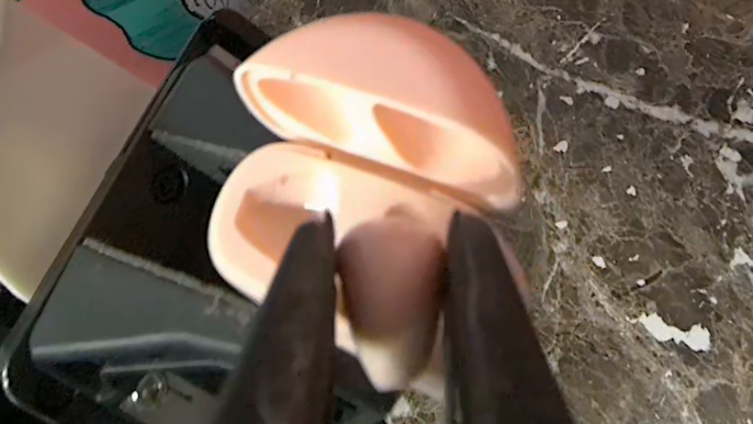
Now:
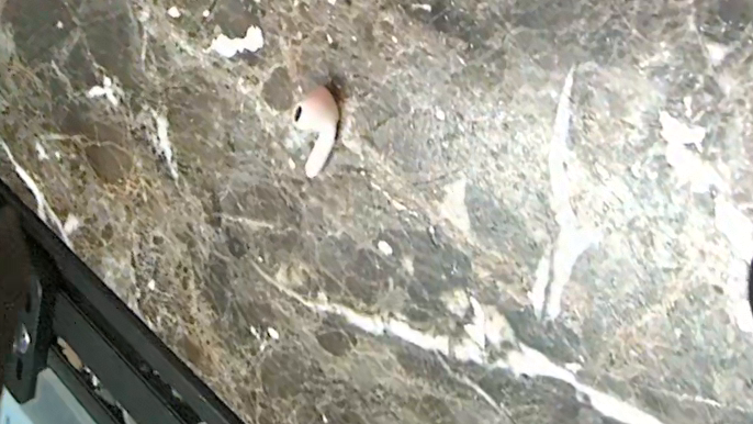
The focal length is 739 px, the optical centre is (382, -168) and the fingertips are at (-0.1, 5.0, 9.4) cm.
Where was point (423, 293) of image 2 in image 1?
out of view
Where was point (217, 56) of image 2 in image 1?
[644, 333]
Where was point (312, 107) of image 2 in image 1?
out of view
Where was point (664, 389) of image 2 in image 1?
out of view
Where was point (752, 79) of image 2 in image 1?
out of view
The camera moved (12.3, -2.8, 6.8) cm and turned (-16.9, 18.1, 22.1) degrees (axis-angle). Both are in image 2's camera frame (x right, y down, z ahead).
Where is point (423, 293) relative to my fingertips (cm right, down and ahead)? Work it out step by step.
Match in image 1: out of view, so can't triangulate
Depth by eye ≈ 25.1 cm
Right of the camera ≈ 1.4 cm
Down from the camera ≈ 14.7 cm
Offset = (right, down, depth) − fingertips = (1.4, 14.7, 25.1) − (-0.1, 5.0, 9.4) = (1.5, 9.7, 15.7) cm
Between the fingers? no
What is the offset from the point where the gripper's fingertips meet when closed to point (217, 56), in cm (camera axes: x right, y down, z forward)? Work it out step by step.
Match in image 1: (644, 333)
Lens distortion: small
Without the rotation = (644, 333) rotated by (16.9, -18.1, -22.1) degrees = (487, -26)
Parallax in x = 487 − 217 = 270 px
Pixels from centre = 487 − 382 = 105 px
Depth = (focal length × move right − pixels from centre × move ahead) ÷ parallax = (739 × 12.3 − 105 × 6.8) ÷ 270 = (9089.7 − 714) ÷ 270 = 8375.7 ÷ 270 = 31.0 cm
Right of the camera ≈ -6.9 cm
Down from the camera ≈ 8.8 cm
Offset = (right, down, depth) − fingertips = (-6.9, 8.8, 31.0) − (-0.1, 5.0, 9.4) = (-6.8, 3.8, 21.6) cm
Between the fingers? no
